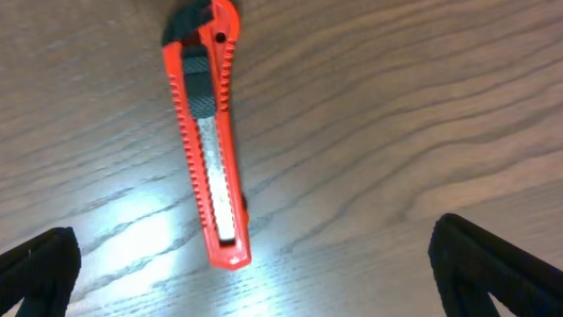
Q: The red box cutter at <203, 28>: how do the jaws need to move on all three axes to get there? No need to be exact. Write numbers in words.
A: Left eighteen millimetres / up forty-six millimetres / forward ninety-two millimetres
